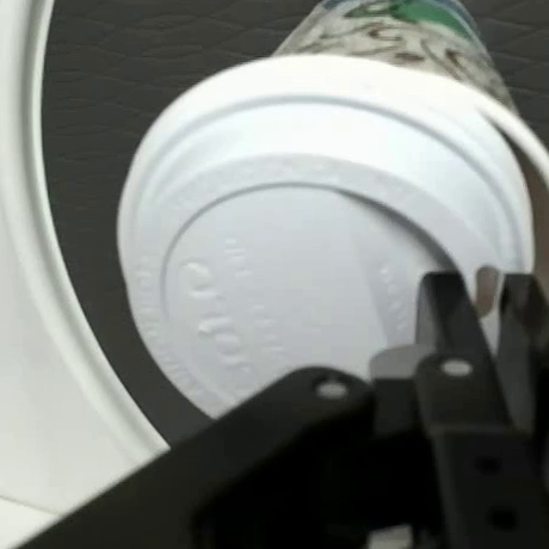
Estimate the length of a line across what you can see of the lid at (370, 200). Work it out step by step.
Physical size ≈ 8.2 cm
Edges: (123, 268), (517, 160)
Apparent size = √((517 - 123)² + (268 - 160)²) = 409 px
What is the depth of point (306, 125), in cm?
16.0
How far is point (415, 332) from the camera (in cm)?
16.8
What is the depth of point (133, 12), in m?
0.30
